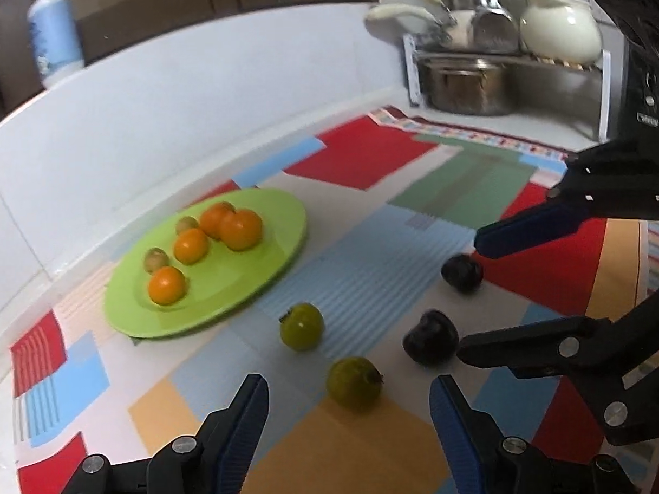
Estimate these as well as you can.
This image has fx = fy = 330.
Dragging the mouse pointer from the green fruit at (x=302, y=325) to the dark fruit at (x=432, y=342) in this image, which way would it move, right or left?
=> right
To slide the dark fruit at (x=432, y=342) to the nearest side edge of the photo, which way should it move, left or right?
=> right
